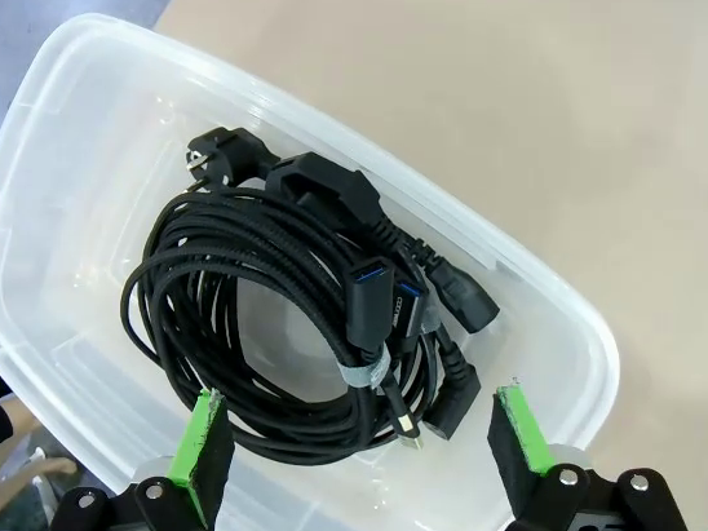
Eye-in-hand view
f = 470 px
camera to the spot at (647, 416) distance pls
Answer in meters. Estimated at 0.269 meters.
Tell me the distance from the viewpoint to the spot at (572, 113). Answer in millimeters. About 263 millimeters from the camera.
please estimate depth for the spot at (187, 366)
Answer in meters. That's 0.252 meters.
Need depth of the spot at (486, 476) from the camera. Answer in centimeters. The camera is 29.2 centimeters from the spot at (486, 476).
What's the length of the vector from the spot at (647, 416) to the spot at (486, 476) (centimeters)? About 12.3 centimeters.
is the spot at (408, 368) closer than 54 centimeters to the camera Yes
